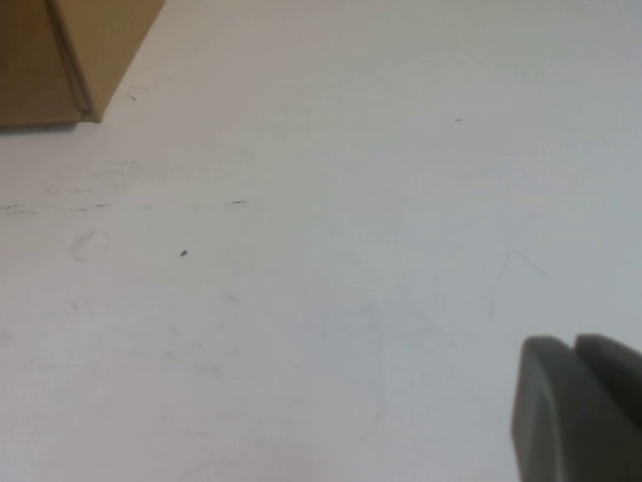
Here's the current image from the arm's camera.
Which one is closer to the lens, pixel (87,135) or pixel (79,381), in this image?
Pixel (79,381)
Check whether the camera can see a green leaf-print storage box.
No
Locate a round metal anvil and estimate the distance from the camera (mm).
No round metal anvil in view, so I can't say.
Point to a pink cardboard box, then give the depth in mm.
I can't see the pink cardboard box here.
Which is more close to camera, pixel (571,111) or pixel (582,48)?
Pixel (571,111)
